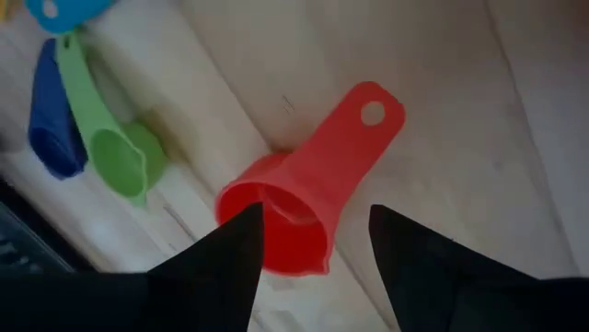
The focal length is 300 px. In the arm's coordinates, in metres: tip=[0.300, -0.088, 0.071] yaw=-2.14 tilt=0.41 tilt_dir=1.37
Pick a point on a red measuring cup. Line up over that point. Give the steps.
Red measuring cup: pixel (304, 181)
Going straight down, the gripper lands at: (345, 181)
Offset right in the picture ≈ -0.017 m
Offset up in the picture ≈ 0.000 m
Picture right, in the arm's axes = (cos(yaw), sin(yaw)) = (cos(-2.14), sin(-2.14)) = (-0.539, -0.842)
Picture up, in the arm's axes = (-sin(yaw), cos(yaw)) = (0.842, -0.539)
Move = offset right × picture right + offset up × picture up = -0.017 × (-0.539, -0.842) + 0.000 × (0.842, -0.539) = (0.009, 0.014) m
Goal = tip + move = (0.300, -0.088) + (0.009, 0.014) = (0.309, -0.074) m
Distance to move = √(0.009² + 0.014²) = 0.017 m
Already lined up (within 0.02 m)? 0.017 < 0.02, so yes
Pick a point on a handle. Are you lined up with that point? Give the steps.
Handle: pixel (328, 165)
Going straight down, the gripper lands at: (345, 181)
Offset right in the picture ≈ -0.009 m
Offset up in the picture ≈ 0.006 m
Picture right, in the arm's axes = (cos(yaw), sin(yaw)) = (cos(-2.14), sin(-2.14)) = (-0.539, -0.842)
Picture up, in the arm's axes = (-sin(yaw), cos(yaw)) = (0.842, -0.539)
Move = offset right × picture right + offset up × picture up = -0.009 × (-0.539, -0.842) + 0.006 × (0.842, -0.539) = (0.010, 0.004) m
Goal = tip + move = (0.300, -0.088) + (0.010, 0.004) = (0.310, -0.084) m
Distance to move = √(0.010² + 0.004²) = 0.011 m
Lined up (within 0.02 m)? 0.011 < 0.02, so yes
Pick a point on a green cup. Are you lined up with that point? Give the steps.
Green cup: pixel (123, 162)
Going straight down, the gripper lands at: (345, 181)
Offset right in the picture ≈ -0.175 m
Offset up in the picture ≈ -0.034 m (measured parallel to the ground, though from here the point appears above the landing spot)
Picture right, in the arm's axes = (cos(yaw), sin(yaw)) = (cos(-2.14), sin(-2.14)) = (-0.539, -0.842)
Picture up, in the arm's axes = (-sin(yaw), cos(yaw)) = (0.842, -0.539)
Move = offset right × picture right + offset up × picture up = -0.175 × (-0.539, -0.842) + (-0.034) × (0.842, -0.539) = (0.066, 0.166) m
Goal = tip + move = (0.300, -0.088) + (0.066, 0.166) = (0.366, 0.078) m
Distance to move = √(0.066² + 0.166²) = 0.179 m
Lined up (within 0.02 m)? 0.179 ≥ 0.02, so no
